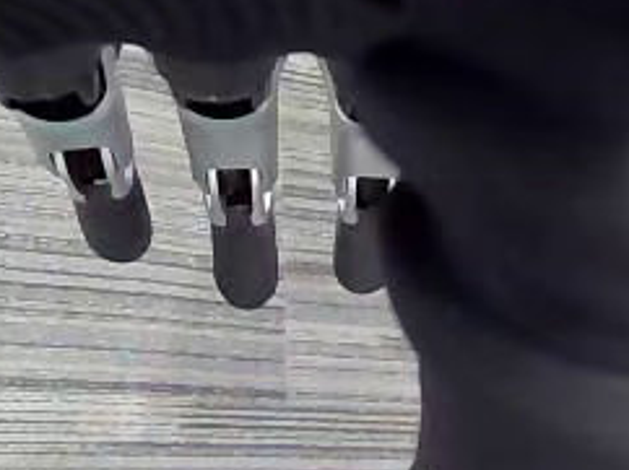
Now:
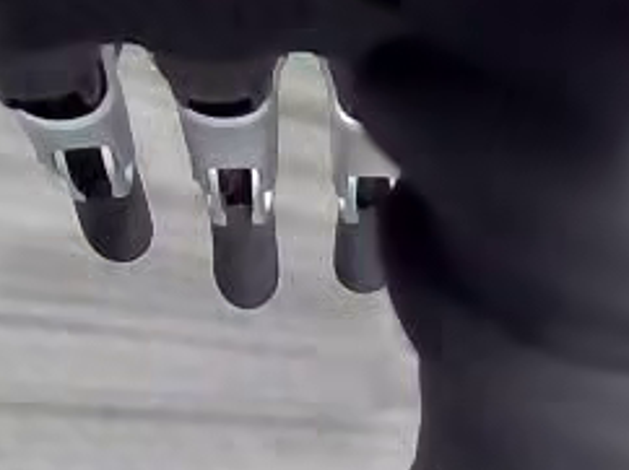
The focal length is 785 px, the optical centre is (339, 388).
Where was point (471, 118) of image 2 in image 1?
on the gripper
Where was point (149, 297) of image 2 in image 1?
hidden
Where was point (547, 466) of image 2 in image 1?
on the gripper
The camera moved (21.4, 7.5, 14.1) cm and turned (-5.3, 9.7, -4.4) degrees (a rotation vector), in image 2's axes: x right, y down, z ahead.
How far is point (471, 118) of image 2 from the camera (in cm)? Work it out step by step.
In image 1: it moves with the camera, so can't triangulate
Estimated depth ≈ 6.4 cm
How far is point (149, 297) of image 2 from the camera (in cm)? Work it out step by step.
In image 1: hidden, so can't triangulate
Estimated depth ≈ 63.0 cm
